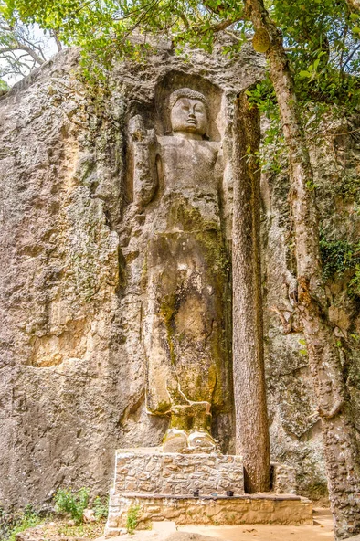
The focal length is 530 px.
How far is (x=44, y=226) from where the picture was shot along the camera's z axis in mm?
8542

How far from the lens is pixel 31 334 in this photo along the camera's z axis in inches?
316

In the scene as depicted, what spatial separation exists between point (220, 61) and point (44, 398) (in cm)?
685

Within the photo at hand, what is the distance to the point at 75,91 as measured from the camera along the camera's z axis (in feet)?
30.5

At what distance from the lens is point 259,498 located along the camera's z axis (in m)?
5.89

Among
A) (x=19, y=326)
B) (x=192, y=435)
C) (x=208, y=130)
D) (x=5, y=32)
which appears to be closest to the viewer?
(x=192, y=435)

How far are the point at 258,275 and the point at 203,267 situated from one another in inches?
44.7

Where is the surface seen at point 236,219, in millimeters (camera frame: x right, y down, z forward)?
(755, -682, 7087)

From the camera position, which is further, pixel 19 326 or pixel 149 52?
pixel 149 52

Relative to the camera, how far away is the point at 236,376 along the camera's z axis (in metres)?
6.66

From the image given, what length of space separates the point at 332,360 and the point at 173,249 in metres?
4.23

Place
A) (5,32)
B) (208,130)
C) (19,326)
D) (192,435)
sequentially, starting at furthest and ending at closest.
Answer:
(5,32) > (208,130) > (19,326) > (192,435)

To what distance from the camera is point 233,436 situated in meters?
7.72

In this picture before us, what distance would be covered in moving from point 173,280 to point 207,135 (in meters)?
3.28

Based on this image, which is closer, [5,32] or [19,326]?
[19,326]

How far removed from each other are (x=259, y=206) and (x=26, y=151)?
14.2ft

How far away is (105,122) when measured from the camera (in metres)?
9.22

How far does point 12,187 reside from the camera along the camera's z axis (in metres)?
8.80

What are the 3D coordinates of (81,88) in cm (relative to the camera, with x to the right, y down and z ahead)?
(-174, -322, 932)

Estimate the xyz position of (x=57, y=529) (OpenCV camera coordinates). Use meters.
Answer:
(-1.51, 3.18, 6.49)

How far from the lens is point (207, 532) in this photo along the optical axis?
5.36m

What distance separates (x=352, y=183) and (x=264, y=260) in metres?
1.90

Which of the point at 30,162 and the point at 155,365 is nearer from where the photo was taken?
the point at 155,365
